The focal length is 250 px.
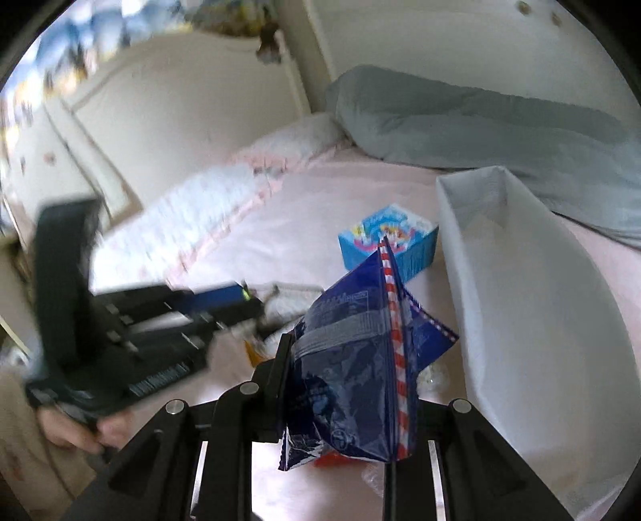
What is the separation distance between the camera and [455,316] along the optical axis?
215 mm

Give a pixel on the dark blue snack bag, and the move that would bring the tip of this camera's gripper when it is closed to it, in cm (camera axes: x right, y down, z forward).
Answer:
[361, 361], offset (1.3, -1.1, -5.6)

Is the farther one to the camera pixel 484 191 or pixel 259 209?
pixel 259 209

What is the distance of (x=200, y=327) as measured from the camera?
124mm

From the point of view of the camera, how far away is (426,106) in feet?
1.486

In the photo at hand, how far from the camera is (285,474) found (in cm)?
15.0

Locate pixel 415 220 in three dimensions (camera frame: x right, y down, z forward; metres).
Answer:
(0.112, -0.066, 0.250)

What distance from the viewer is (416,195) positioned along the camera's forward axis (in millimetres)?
401

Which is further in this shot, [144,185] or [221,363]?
[144,185]

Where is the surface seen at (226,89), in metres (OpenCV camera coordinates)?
(-0.355, -0.761, 0.708)

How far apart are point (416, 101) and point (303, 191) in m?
0.405

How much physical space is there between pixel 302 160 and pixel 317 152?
0.289 feet

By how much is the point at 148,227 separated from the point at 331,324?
562 millimetres

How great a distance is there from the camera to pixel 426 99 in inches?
18.53

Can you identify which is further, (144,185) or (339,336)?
(144,185)

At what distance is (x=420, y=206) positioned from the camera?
0.372 meters

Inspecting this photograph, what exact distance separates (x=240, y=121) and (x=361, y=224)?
34.57 inches

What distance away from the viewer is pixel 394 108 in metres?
0.497
